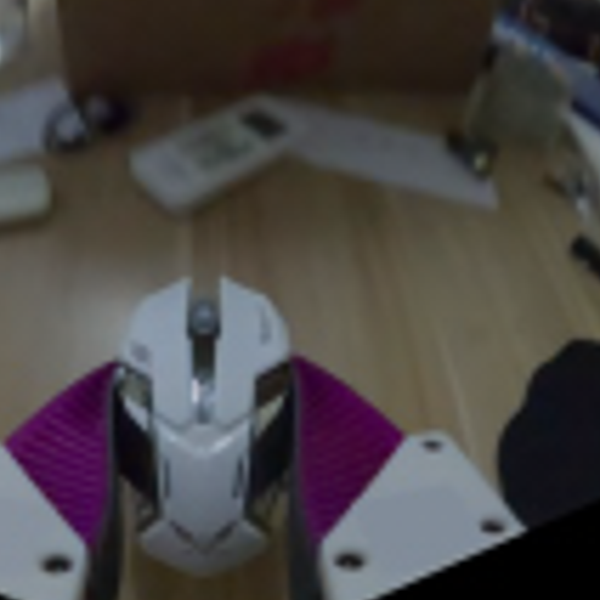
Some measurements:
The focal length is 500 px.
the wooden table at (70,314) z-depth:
0.252m
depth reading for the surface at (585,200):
0.390m
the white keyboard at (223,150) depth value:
0.329m
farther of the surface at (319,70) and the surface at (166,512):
The surface at (319,70)
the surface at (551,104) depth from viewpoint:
0.419m
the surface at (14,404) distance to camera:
0.215m
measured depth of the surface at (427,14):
0.384m
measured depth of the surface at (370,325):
0.286m
